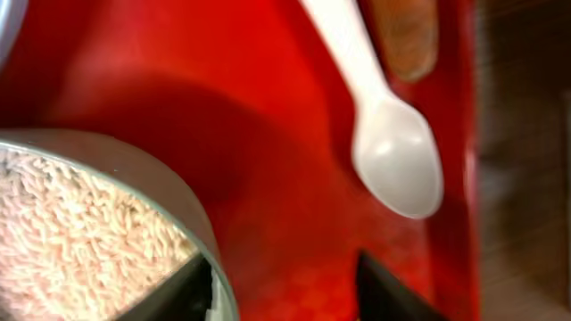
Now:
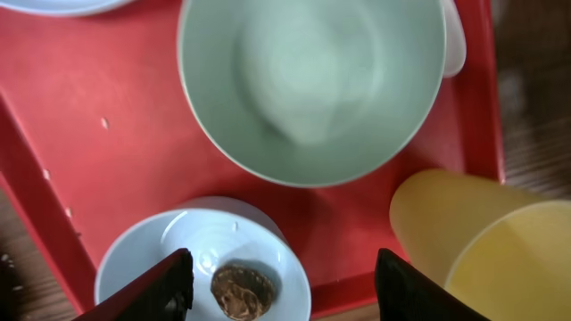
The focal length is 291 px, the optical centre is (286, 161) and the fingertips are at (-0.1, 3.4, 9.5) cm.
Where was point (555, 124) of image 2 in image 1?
[532, 234]
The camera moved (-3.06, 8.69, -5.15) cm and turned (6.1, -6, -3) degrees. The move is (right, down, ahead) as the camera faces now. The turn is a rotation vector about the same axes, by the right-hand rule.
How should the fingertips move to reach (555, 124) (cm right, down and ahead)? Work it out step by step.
Match in image 1: (532, 234)
Lens distortion: small
Corrected for the turn = (532, 234) rotated by (-6.1, 6, 3) degrees = (595, 293)
Shift in y = 293 - 124 = 169 px
Pixels from centre = 293 - 161 = 132 px
Depth = (focal length * move down - pixels from centre * move ahead) / shift = (291 * 8.69 - 132 * (-5.15)) / 169 = (2528.79 - (-679.8)) / 169 = 3208.59 / 169 = 19.0 cm
Right of the camera: about 17.9 cm
Down from the camera: about -2.5 cm
From the fingertips = (right, down, depth) - fingertips = (17.9, -2.5, 19.0) - (-0.1, 3.4, 9.5) = (18.0, -5.9, 9.5) cm
If I closed now, would that point be between the fingertips? no
